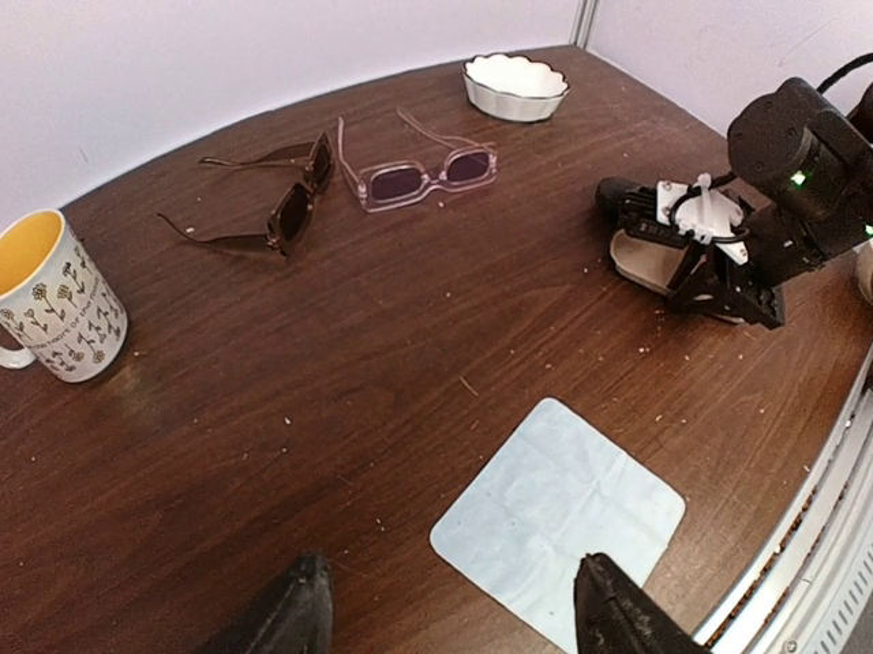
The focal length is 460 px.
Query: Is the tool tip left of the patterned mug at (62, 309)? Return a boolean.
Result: false
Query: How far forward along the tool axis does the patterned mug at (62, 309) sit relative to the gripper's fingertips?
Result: 16.3 cm
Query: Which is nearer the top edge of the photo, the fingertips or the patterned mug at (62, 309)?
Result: the patterned mug at (62, 309)
